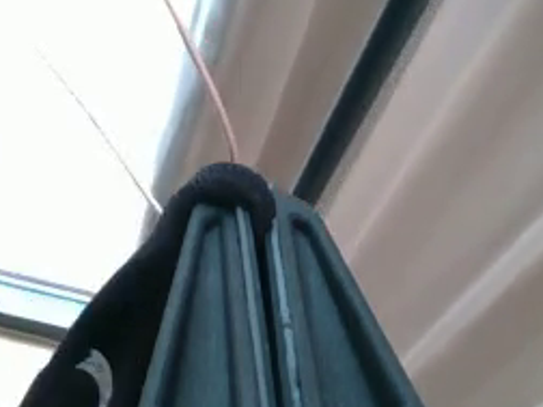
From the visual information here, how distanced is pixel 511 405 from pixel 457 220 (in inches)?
12.68

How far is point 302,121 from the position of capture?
0.696 m

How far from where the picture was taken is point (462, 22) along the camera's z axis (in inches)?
25.57

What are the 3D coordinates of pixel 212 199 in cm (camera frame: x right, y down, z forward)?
(-1.0, -0.1, 11.2)

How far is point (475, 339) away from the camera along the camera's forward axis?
3.034 ft

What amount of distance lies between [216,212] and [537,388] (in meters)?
0.879

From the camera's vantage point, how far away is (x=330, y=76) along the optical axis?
2.174ft

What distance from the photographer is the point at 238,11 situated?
581 mm

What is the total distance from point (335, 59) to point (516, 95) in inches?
6.54

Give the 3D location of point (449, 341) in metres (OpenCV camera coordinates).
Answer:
(0.215, 0.169, 0.865)

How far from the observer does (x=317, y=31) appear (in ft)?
2.104

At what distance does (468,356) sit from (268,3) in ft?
1.920

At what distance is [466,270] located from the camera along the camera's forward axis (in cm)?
76.5

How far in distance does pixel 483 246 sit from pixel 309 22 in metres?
0.296

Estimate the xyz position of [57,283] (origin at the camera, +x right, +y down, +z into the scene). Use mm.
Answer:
(-431, 161, 1364)

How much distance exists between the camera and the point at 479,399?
960 mm

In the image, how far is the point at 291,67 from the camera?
0.670 meters
